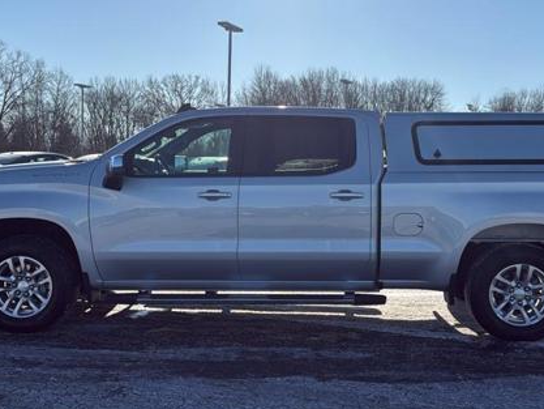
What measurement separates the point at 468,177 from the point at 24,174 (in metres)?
3.78

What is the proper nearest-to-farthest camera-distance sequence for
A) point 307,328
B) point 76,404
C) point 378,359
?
point 76,404
point 378,359
point 307,328

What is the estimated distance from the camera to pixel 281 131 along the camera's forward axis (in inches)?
235

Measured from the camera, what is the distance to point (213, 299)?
227 inches

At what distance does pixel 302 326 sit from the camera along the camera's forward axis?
20.9 feet

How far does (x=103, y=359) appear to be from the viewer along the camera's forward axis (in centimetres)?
536

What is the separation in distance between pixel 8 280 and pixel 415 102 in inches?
2119

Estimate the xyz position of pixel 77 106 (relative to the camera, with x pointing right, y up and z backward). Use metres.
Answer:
(-20.83, 10.51, -74.68)

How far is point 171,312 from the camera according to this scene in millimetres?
6959

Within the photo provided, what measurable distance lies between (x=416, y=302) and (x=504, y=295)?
1751mm

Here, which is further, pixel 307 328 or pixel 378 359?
pixel 307 328

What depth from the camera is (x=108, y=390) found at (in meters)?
4.68

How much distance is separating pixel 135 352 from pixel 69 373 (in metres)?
0.64

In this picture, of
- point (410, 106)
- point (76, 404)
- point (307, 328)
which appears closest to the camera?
point (76, 404)

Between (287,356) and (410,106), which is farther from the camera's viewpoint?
(410,106)

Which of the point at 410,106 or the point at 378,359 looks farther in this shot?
the point at 410,106

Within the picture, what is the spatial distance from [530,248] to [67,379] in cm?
381

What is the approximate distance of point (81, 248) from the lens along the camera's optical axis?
5921 millimetres

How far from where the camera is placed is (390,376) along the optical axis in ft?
16.0

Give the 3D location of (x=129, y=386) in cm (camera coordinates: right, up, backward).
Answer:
(-97, -124, -474)

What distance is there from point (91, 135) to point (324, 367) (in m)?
66.1

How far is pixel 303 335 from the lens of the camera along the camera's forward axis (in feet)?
19.9

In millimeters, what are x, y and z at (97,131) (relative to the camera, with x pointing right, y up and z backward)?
(-17039, 7136, -67849)
